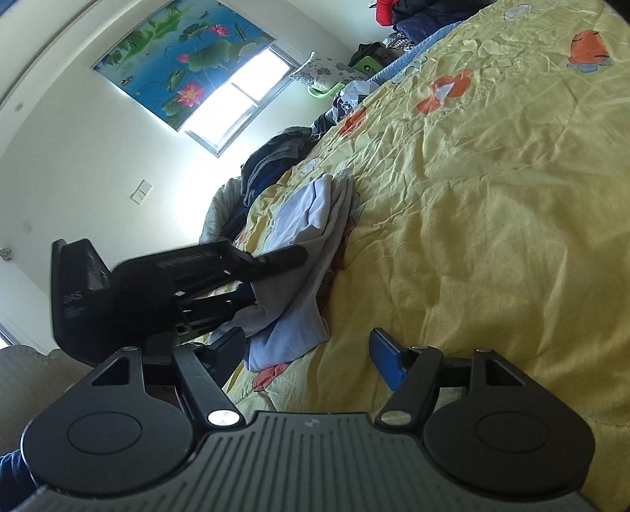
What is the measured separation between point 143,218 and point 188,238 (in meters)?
0.389

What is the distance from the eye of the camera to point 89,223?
176.9cm

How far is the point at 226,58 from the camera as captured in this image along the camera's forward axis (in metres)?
1.933

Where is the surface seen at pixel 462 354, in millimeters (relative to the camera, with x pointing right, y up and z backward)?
(64, -38, -109)

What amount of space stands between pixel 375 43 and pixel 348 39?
308 millimetres

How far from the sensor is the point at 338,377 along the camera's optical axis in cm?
16.5

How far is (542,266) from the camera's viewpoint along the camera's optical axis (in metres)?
0.094

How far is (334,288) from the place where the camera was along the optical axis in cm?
23.3

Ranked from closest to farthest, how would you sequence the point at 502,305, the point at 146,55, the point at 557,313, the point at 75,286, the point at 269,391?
the point at 557,313 < the point at 502,305 < the point at 75,286 < the point at 269,391 < the point at 146,55

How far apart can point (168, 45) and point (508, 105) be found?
8.851ft

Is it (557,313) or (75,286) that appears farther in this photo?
(75,286)

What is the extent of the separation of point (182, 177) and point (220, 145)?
15.16 inches

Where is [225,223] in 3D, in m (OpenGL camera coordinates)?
(-0.354, 0.170, -1.180)

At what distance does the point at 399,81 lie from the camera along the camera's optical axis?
1.700ft

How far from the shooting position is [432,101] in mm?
298

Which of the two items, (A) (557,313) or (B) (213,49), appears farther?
(B) (213,49)

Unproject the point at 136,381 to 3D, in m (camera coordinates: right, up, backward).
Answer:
(-0.045, -0.030, -0.061)

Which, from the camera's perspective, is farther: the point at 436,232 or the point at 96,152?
the point at 96,152

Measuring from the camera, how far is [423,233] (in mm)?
177

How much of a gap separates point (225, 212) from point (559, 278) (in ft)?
4.086

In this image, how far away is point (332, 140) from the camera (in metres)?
0.622

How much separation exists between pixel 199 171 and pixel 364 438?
2.286 m

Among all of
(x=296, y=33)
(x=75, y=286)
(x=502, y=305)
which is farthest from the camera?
(x=296, y=33)
